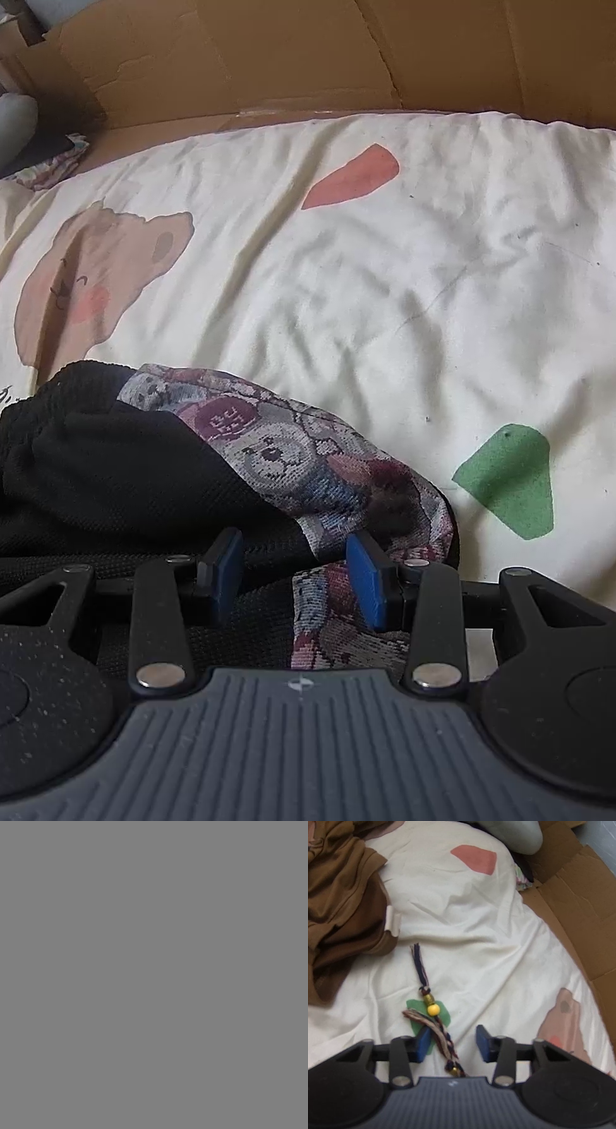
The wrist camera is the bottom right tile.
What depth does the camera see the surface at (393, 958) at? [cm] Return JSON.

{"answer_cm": 16.2}

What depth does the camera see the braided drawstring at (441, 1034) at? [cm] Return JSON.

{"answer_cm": 15.0}

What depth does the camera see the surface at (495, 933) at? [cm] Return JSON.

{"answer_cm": 22.8}

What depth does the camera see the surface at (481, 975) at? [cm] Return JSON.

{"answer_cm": 19.9}

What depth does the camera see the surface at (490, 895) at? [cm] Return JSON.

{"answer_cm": 23.6}

